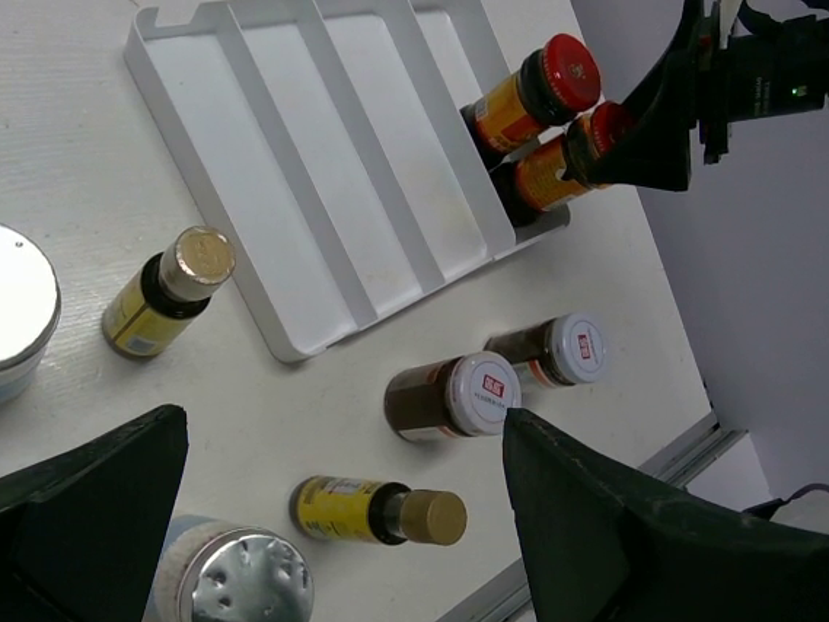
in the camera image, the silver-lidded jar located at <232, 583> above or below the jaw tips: below
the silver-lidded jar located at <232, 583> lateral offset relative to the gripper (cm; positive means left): 4.9
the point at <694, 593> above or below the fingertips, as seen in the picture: below
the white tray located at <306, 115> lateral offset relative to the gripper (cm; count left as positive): 4.4
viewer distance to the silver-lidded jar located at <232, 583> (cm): 23.9
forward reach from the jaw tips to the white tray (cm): 37.7
